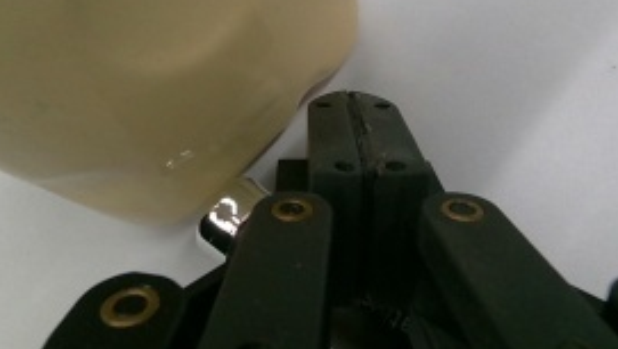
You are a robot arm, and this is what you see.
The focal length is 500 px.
Prompt: Is it pixel x=158, y=76 or pixel x=167, y=347 that's closer to the camera?
Response: pixel x=167, y=347

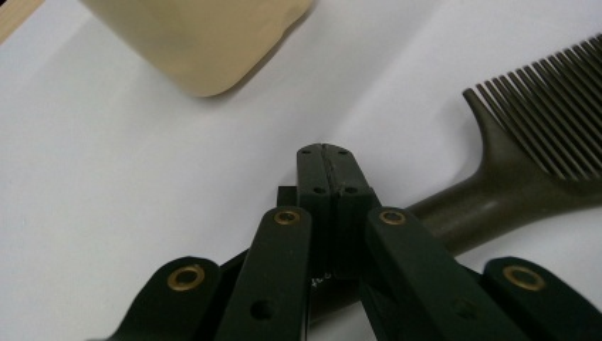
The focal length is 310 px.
Prompt: Is it pixel x=85, y=236 or pixel x=178, y=36 that's closer to the camera?
Response: pixel x=178, y=36

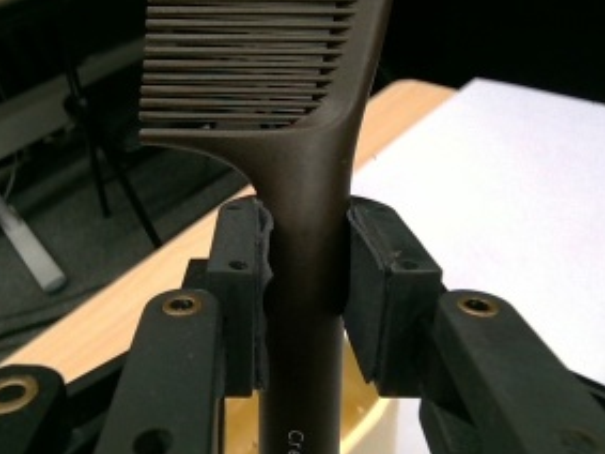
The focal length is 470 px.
Prompt: Is it pixel x=107, y=140 or pixel x=488, y=345 that's closer to the camera?
Response: pixel x=488, y=345

